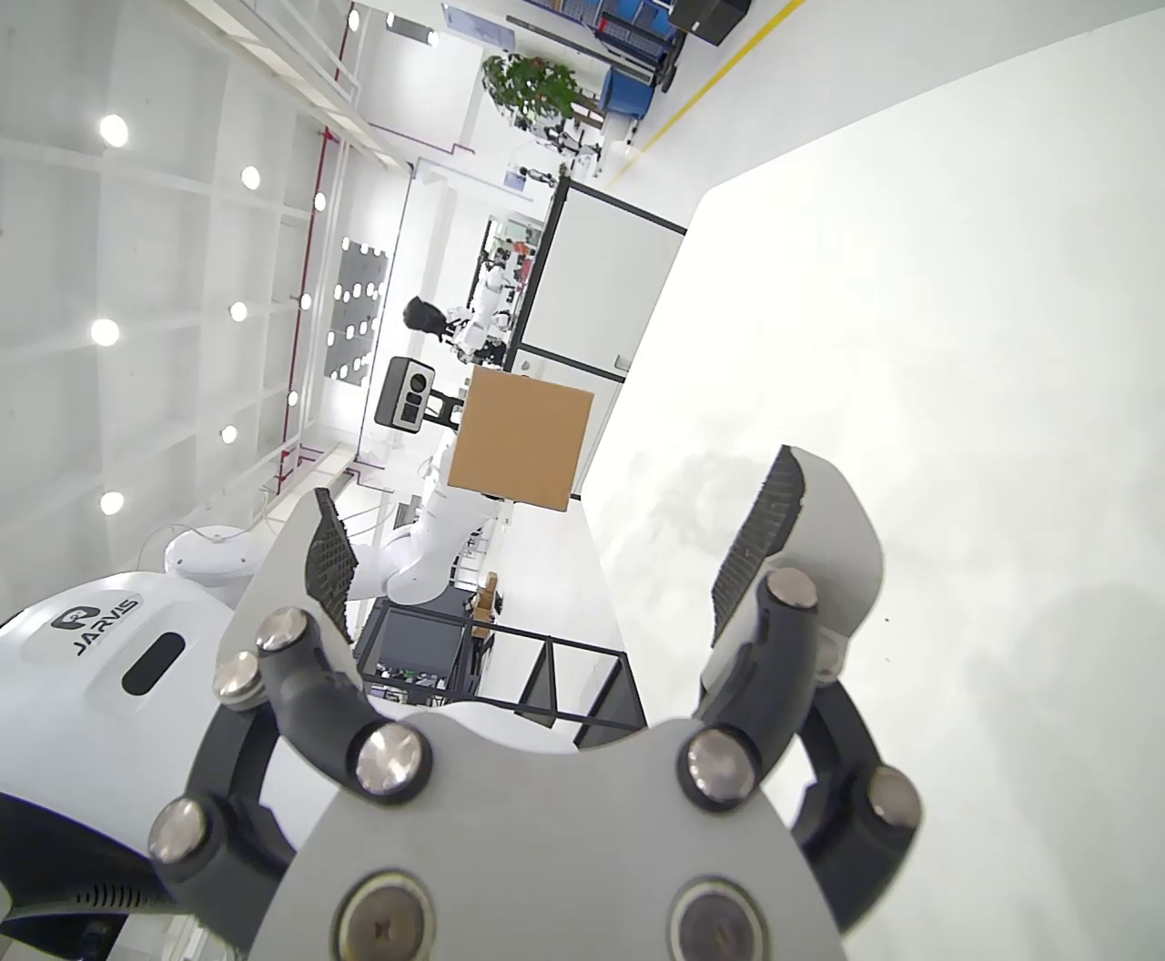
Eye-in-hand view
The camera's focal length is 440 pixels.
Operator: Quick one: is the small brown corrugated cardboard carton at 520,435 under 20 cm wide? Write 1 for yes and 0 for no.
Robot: 1
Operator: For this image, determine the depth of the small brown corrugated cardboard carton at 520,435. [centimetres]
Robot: 28.1 cm
